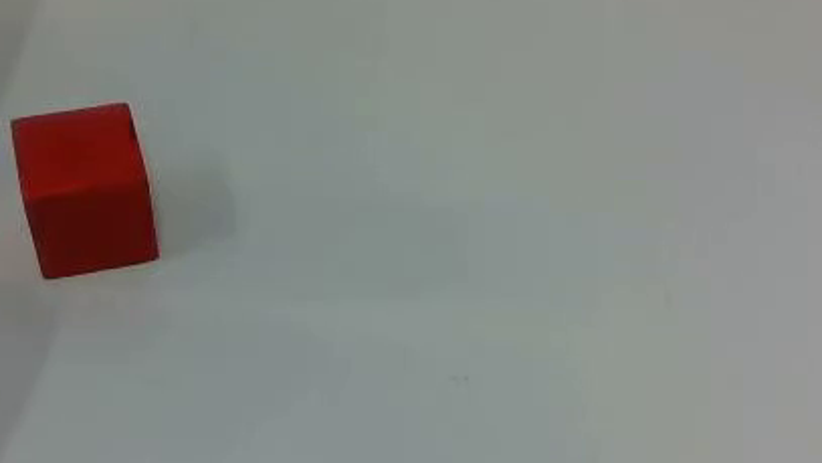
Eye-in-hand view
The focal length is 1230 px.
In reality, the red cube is 0.049 m wide.
